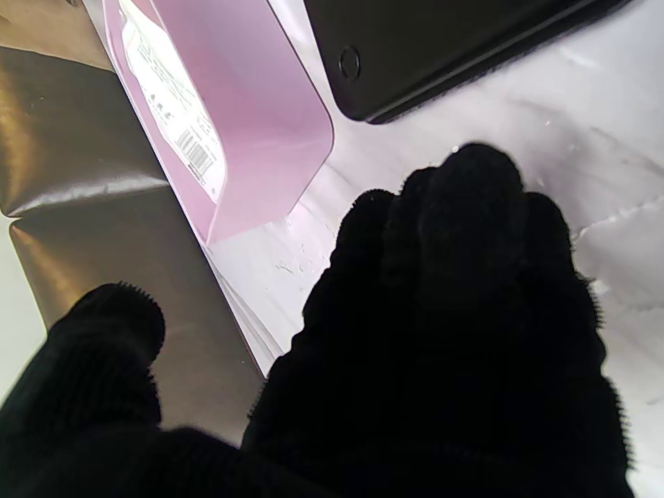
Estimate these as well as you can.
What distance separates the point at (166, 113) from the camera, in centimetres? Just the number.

23.1

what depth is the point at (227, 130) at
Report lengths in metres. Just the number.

0.169

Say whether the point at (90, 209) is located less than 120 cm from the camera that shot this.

Yes.

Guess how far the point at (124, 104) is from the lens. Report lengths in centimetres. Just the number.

59.7

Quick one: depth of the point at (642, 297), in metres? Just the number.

0.100

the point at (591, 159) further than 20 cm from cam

No.

